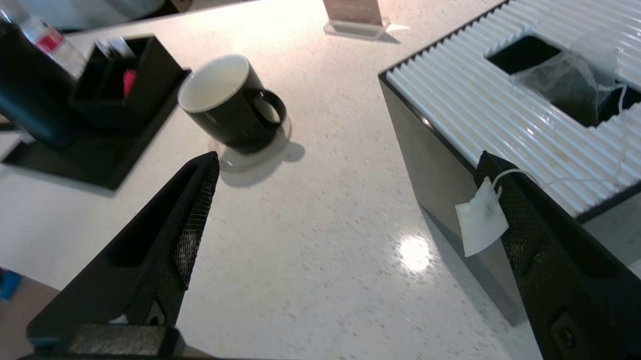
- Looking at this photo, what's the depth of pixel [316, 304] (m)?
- around 0.309m
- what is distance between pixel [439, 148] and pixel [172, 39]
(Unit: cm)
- around 71.2cm
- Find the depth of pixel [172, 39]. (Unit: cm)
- around 72.5cm
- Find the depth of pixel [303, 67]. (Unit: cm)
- around 50.7cm
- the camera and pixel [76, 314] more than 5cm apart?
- yes
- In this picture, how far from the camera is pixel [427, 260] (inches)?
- around 11.6in
